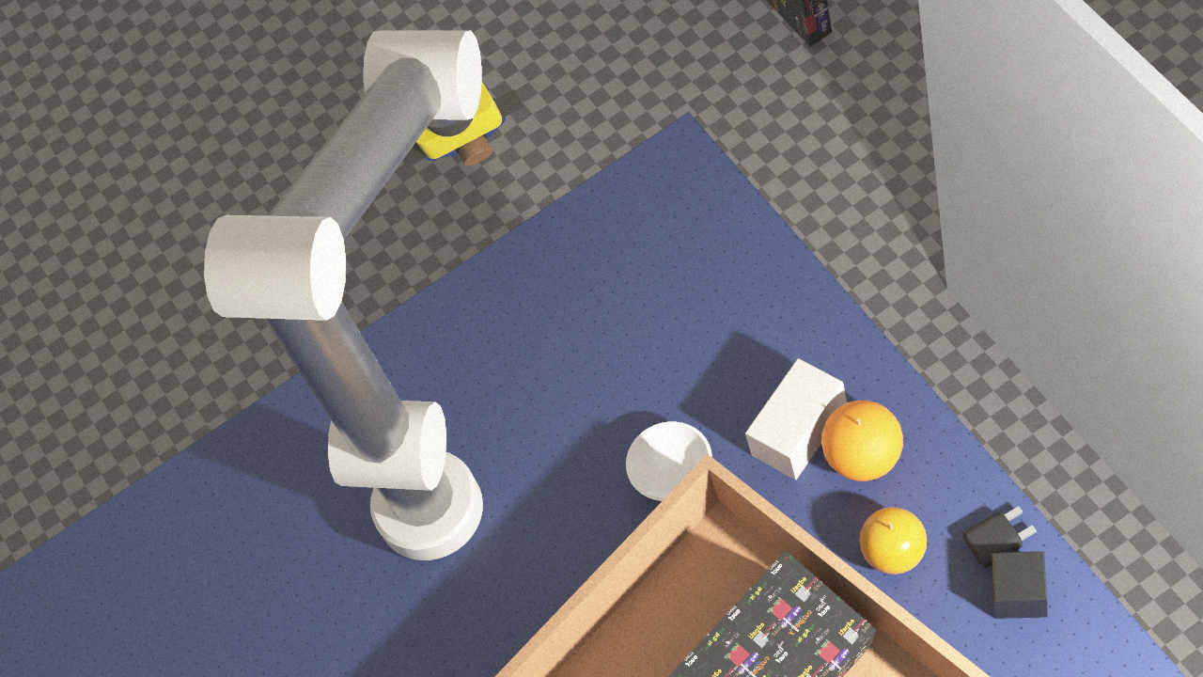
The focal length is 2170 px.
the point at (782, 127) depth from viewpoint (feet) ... 10.1
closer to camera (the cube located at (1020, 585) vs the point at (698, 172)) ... cube located at (1020, 585)
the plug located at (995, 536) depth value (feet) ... 6.4
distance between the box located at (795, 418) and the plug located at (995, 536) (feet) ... 0.7
